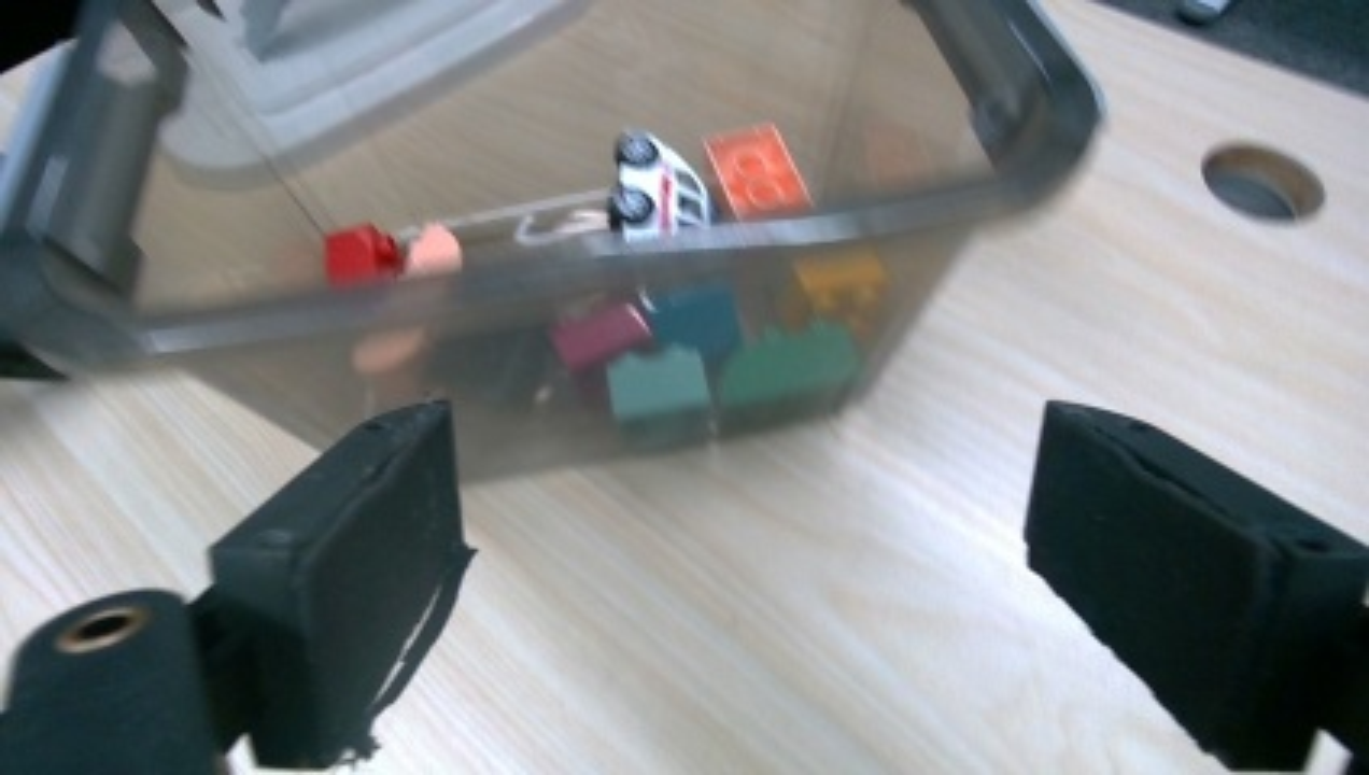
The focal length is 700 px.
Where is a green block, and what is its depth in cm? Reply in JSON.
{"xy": [657, 382], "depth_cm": 21.2}
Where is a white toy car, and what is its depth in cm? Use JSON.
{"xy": [657, 198], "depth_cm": 25.7}
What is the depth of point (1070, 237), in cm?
30.1
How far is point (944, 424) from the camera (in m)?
0.259
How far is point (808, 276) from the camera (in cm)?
17.4
